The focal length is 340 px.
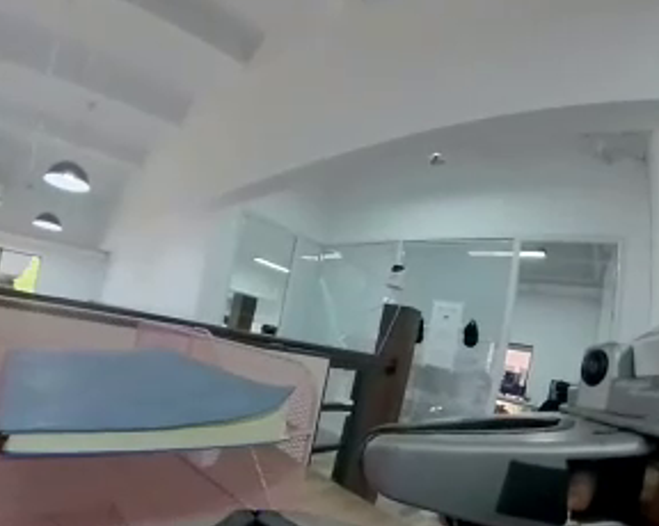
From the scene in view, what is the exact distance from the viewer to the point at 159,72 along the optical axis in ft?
11.146

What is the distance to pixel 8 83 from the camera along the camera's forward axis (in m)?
2.880

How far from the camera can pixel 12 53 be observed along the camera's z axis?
8.460 ft

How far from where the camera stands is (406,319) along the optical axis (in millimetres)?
1717

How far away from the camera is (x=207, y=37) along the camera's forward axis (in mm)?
3085
